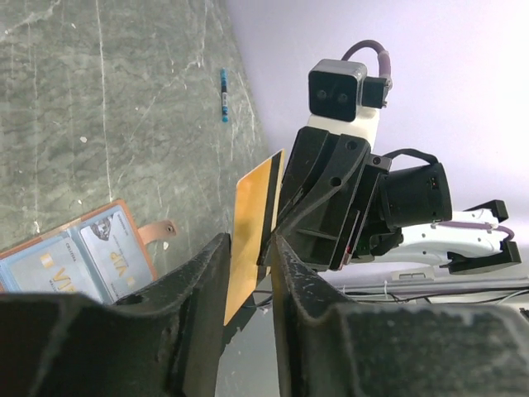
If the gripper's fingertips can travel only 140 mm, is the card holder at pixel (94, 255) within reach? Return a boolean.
false
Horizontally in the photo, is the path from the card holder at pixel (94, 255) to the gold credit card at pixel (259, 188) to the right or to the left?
right
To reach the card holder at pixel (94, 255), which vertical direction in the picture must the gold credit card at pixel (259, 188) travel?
down
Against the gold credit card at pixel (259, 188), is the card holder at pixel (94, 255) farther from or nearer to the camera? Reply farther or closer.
farther
